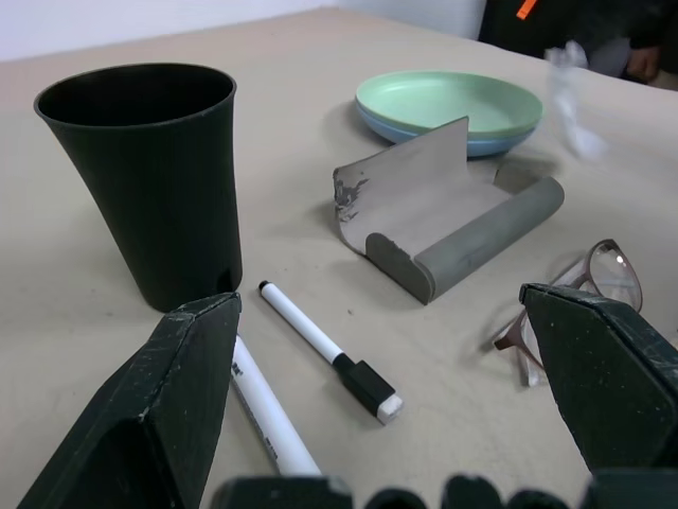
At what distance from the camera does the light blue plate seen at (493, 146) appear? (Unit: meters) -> 0.358 meters
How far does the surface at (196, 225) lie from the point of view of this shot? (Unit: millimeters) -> 190 millimeters
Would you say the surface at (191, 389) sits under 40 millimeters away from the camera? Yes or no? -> No
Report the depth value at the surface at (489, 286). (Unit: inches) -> 9.6 inches
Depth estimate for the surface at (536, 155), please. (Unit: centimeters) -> 37.9 centimeters
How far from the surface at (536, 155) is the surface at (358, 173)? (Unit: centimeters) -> 20.2 centimeters
